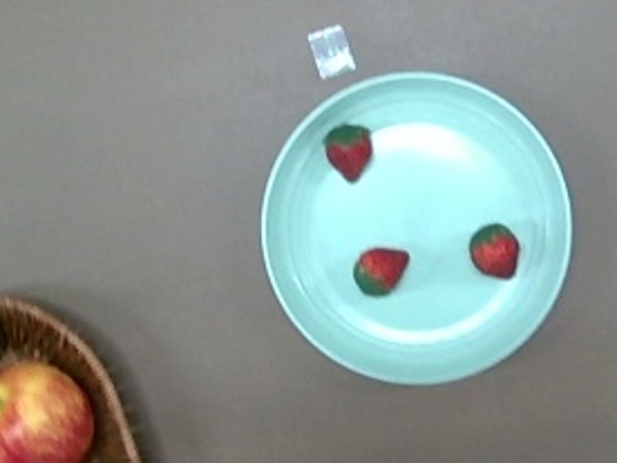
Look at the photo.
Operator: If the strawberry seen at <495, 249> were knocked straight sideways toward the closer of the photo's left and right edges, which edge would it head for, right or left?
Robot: Right.
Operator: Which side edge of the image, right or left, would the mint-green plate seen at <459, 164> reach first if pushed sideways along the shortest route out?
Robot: Right.
